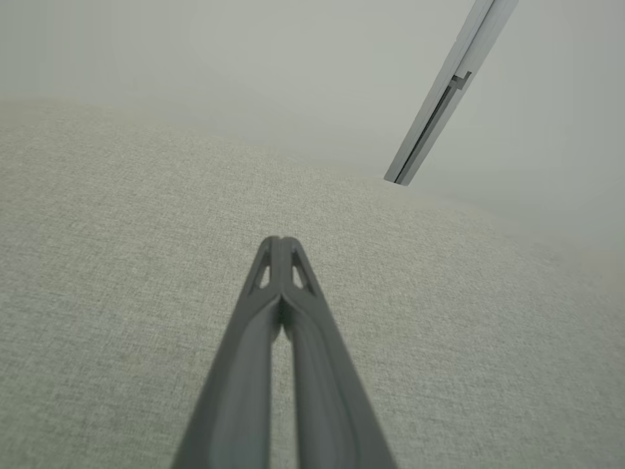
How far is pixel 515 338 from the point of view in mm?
258

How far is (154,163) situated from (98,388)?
220 millimetres

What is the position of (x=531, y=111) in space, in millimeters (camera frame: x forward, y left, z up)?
(674, -453, 256)

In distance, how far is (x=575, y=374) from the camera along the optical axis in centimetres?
25.0

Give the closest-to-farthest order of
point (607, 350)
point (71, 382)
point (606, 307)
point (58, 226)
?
point (71, 382)
point (58, 226)
point (607, 350)
point (606, 307)

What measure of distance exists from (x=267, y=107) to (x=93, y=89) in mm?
385

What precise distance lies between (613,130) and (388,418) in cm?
85.4

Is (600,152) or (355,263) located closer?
(355,263)

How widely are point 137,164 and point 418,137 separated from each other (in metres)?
0.607

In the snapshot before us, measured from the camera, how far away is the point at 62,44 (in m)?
0.592

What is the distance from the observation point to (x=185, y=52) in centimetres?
60.5

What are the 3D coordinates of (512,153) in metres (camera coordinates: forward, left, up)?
(0.730, -0.444, 0.182)

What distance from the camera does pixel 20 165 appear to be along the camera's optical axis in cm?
23.8

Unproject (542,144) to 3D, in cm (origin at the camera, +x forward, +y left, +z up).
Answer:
(71.6, -50.3, 19.7)

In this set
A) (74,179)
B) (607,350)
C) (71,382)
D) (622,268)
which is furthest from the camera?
(622,268)

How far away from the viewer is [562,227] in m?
0.840

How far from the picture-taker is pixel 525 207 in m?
0.812

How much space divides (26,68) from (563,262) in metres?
1.024

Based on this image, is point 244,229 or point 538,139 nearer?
point 244,229

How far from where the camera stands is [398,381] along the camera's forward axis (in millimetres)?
198

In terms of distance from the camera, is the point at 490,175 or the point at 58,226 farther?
the point at 490,175

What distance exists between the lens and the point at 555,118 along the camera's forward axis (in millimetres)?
681

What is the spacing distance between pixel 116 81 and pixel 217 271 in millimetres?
653
